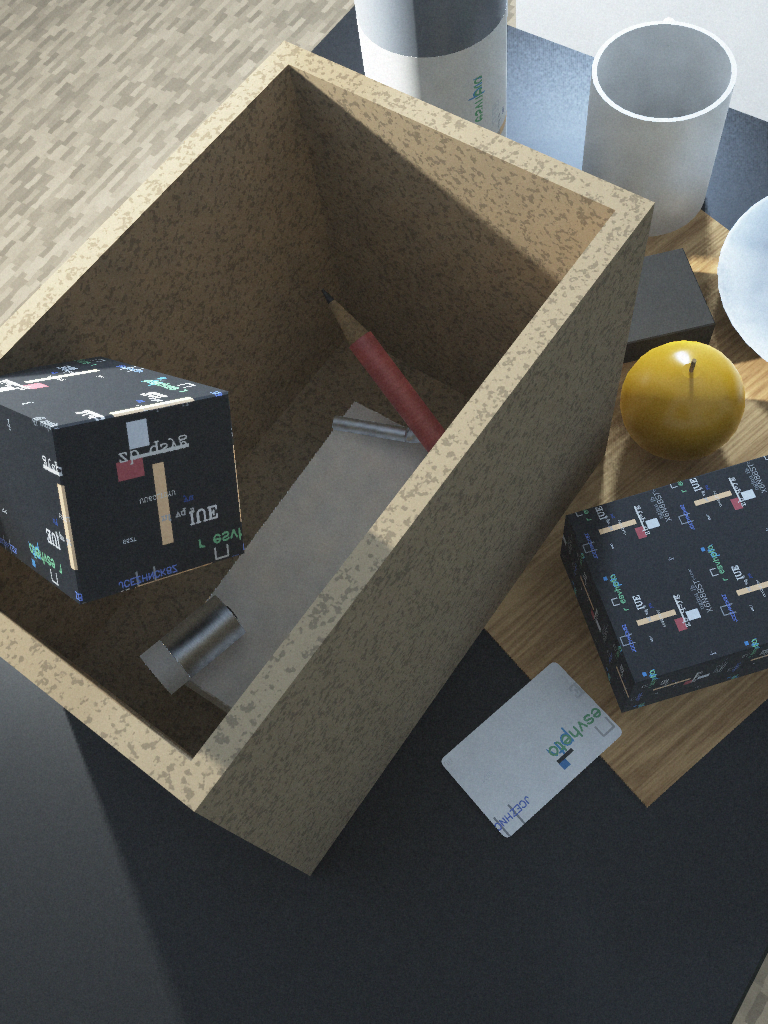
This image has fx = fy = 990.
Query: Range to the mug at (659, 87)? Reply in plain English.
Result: Its depth is about 0.665m.
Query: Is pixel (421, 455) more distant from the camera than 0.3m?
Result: Yep
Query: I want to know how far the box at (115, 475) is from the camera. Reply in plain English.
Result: Close to 0.346m.
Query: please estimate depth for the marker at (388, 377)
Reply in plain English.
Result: The camera is 0.544m from the marker at (388, 377).
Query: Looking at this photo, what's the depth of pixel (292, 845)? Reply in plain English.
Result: Roughly 0.458m.
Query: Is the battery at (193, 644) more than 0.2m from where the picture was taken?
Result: Yep
